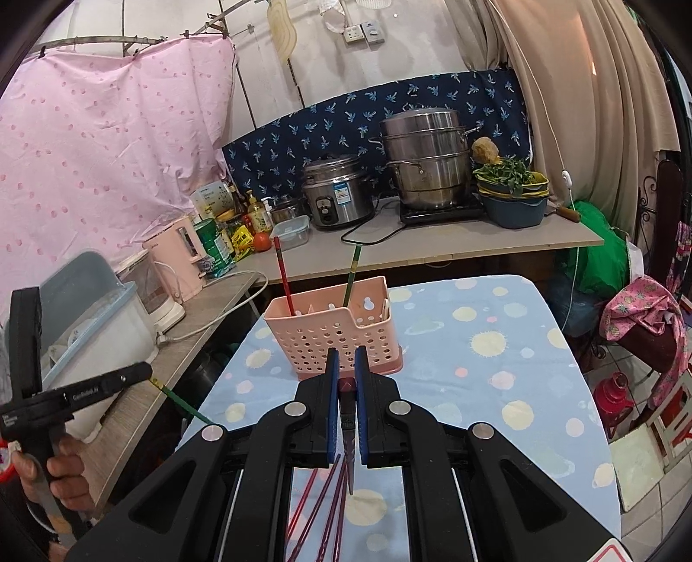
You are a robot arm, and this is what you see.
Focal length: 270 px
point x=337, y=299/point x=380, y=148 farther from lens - Point x=380, y=148.
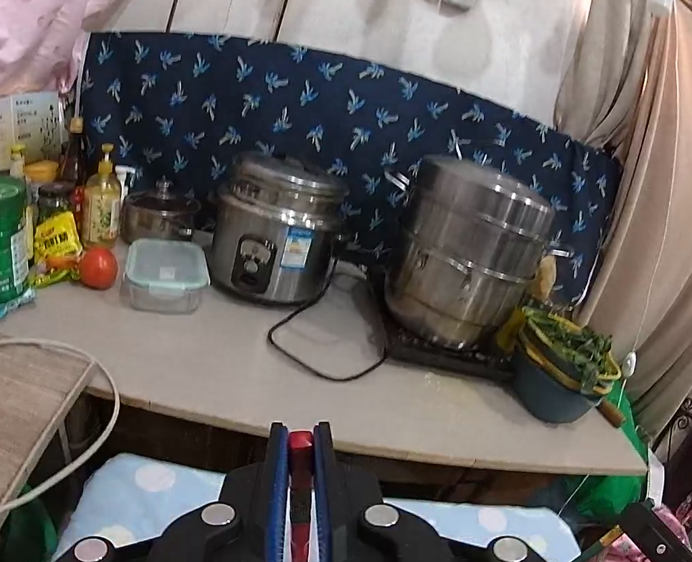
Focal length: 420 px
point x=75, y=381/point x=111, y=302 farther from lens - Point x=111, y=302.
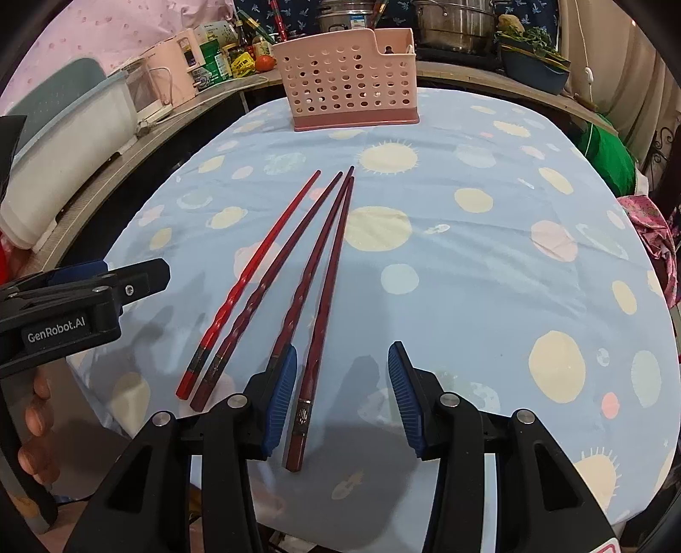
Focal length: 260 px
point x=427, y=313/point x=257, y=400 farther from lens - Point x=427, y=313.
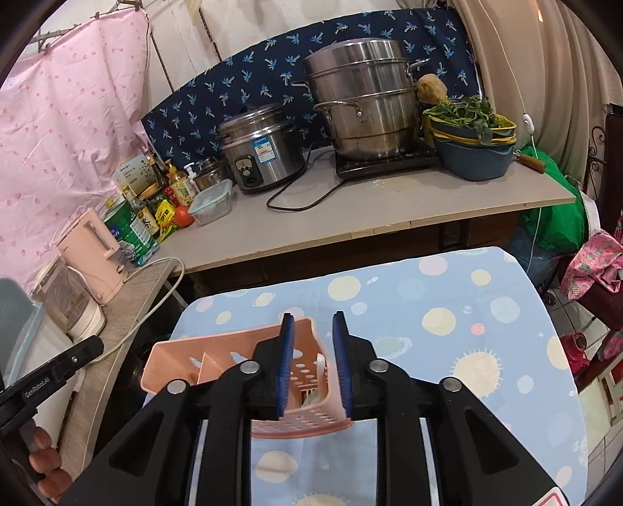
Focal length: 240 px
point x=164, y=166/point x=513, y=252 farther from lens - Point x=164, y=166.
